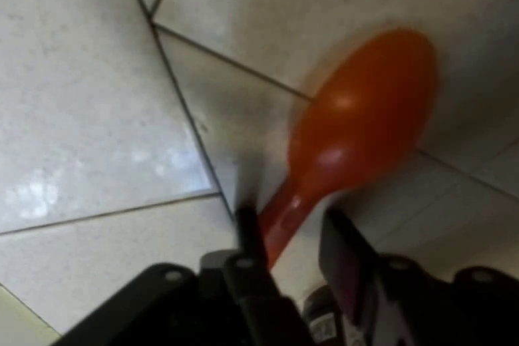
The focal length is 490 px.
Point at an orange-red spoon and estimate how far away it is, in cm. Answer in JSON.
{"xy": [361, 116], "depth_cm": 12.5}
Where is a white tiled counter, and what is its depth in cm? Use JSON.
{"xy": [49, 102], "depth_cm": 13.5}
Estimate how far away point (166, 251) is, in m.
0.187
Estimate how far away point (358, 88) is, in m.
0.123
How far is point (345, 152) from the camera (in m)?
0.131
